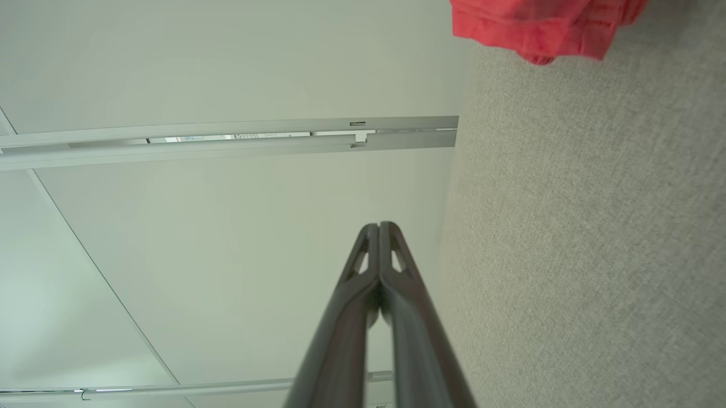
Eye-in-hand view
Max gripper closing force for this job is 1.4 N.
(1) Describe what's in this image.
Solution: A wrist-camera view of a slim gripper over a plain grey fabric-like surface, with a folded red cloth item at the top edge and pale panels with metal rails to the left.
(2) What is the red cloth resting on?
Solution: The grey fabric-like surface
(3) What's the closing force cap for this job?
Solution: The closing force is capped at 1.4 N.
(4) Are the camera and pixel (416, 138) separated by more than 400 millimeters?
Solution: Yes
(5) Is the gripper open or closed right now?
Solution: Closed, fingertips together
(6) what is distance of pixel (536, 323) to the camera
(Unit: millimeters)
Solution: Approximately 213 millimeters
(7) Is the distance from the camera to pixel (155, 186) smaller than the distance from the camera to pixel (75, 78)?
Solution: No
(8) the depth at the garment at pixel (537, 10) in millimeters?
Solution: Approximately 104 millimeters
